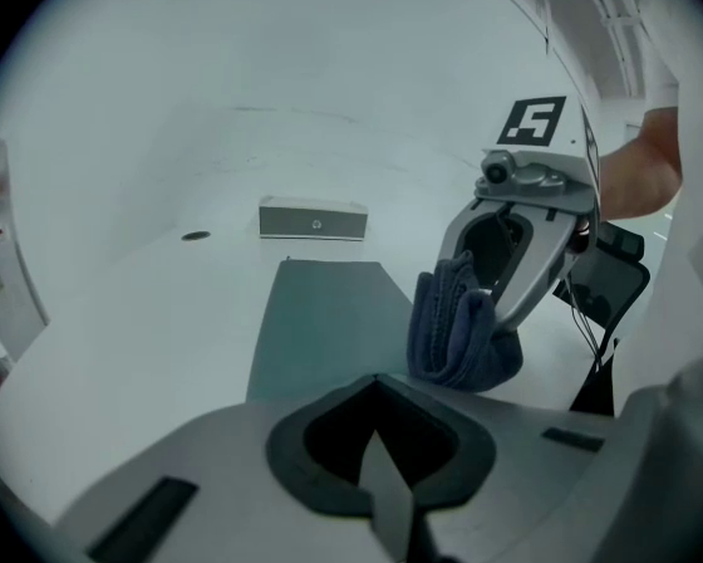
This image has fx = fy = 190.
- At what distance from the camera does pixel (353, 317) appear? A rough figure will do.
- About 17 cm.
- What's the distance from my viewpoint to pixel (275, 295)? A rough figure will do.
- 19 cm, roughly.
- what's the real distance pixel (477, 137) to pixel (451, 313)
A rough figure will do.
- Somewhere around 82 cm.
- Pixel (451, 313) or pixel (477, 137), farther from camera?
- Pixel (477, 137), by depth.
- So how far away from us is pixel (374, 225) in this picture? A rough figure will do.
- About 60 cm from the camera.
